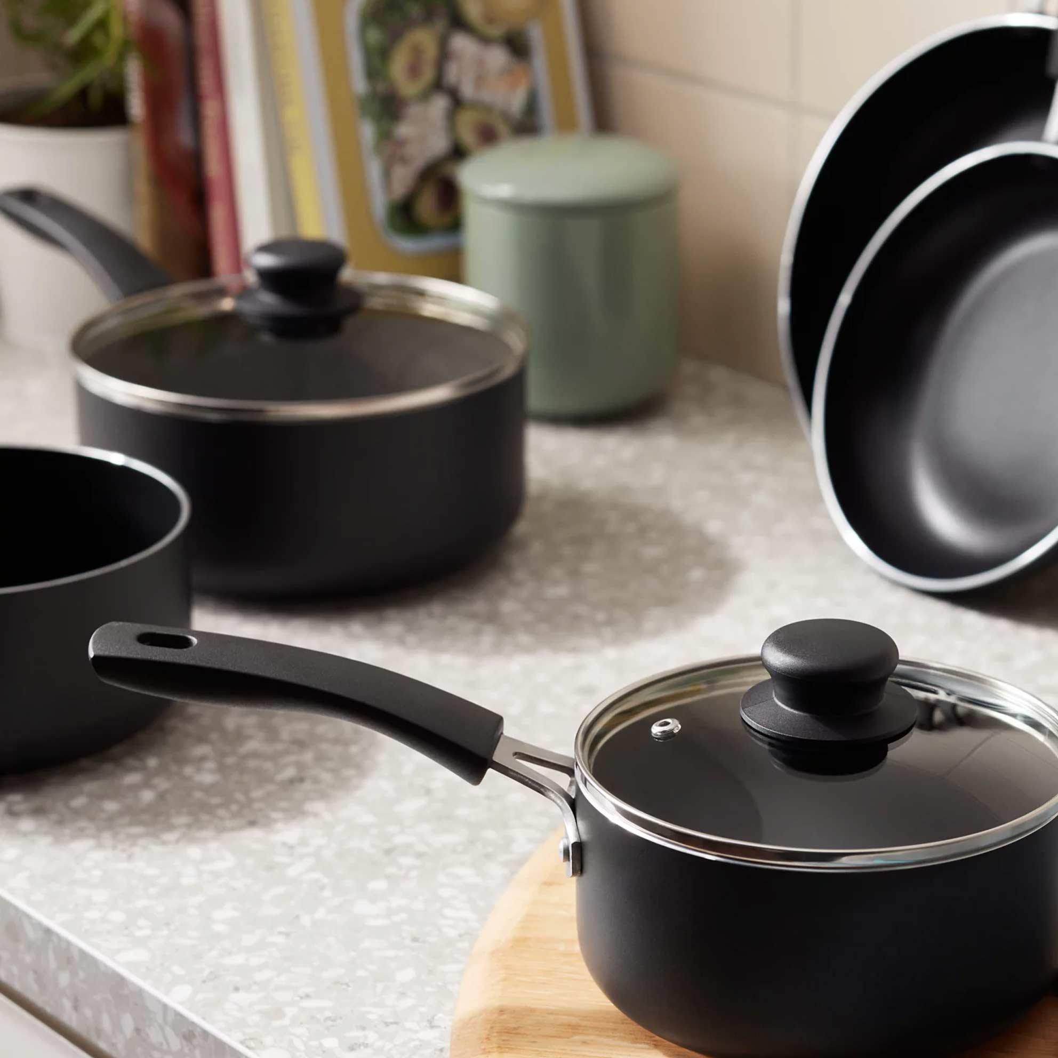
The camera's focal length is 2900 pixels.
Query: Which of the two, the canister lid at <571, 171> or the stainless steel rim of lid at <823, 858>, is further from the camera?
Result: The canister lid.
